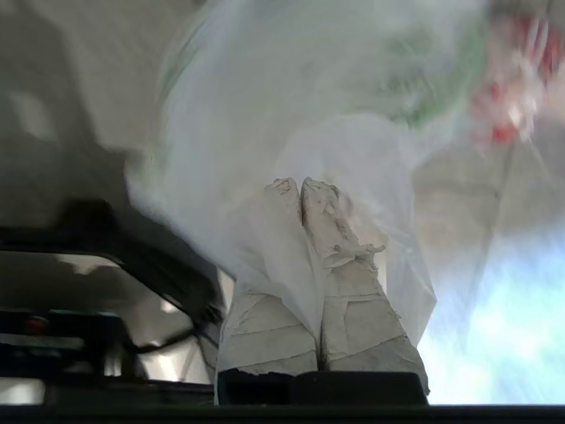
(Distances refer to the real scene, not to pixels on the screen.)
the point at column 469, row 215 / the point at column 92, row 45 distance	77.2cm
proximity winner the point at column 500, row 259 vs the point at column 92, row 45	the point at column 92, row 45
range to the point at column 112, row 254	50.8cm
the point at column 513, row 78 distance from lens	58.8cm
